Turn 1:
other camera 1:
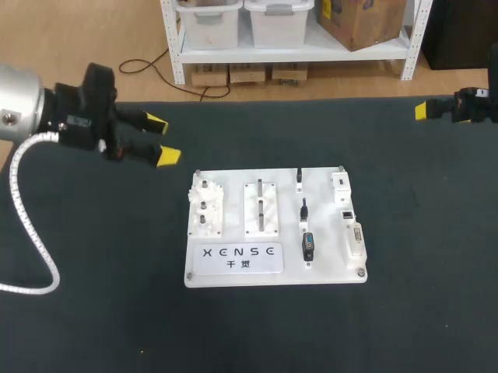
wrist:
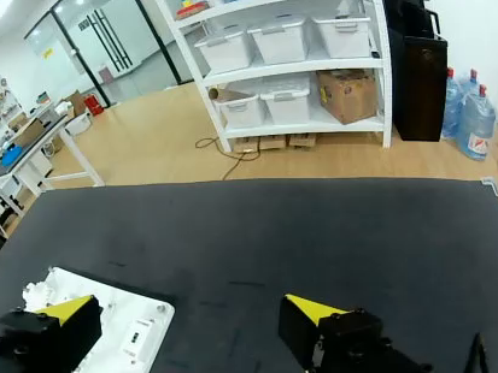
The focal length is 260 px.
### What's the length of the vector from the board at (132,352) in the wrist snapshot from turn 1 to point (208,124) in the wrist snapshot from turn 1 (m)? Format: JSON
{"value_m": 2.00}

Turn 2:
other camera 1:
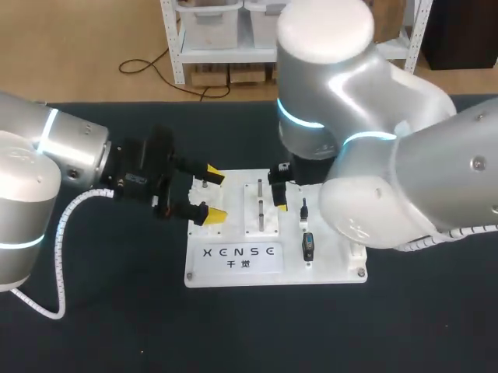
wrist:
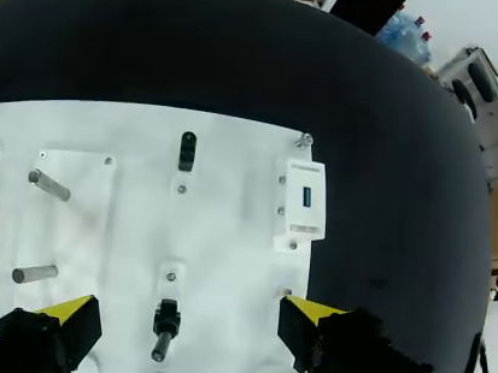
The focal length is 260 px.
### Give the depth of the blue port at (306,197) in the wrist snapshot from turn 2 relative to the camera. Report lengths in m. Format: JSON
{"value_m": 0.15}

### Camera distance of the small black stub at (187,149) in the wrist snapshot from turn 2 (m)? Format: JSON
{"value_m": 0.13}

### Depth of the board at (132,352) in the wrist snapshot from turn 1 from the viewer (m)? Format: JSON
{"value_m": 0.21}

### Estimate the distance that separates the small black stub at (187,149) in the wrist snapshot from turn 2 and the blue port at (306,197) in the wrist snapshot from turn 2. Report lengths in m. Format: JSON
{"value_m": 0.07}

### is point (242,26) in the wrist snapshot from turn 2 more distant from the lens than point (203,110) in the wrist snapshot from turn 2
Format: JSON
{"value": true}

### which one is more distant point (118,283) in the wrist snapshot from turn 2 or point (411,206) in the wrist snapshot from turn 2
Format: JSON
{"value": "point (411,206) in the wrist snapshot from turn 2"}

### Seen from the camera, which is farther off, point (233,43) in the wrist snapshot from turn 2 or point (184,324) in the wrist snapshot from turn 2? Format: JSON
{"value": "point (233,43) in the wrist snapshot from turn 2"}

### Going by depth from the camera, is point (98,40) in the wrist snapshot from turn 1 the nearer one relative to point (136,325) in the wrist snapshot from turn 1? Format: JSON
{"value": false}

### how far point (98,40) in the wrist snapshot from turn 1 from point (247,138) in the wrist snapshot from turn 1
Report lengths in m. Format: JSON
{"value_m": 2.75}

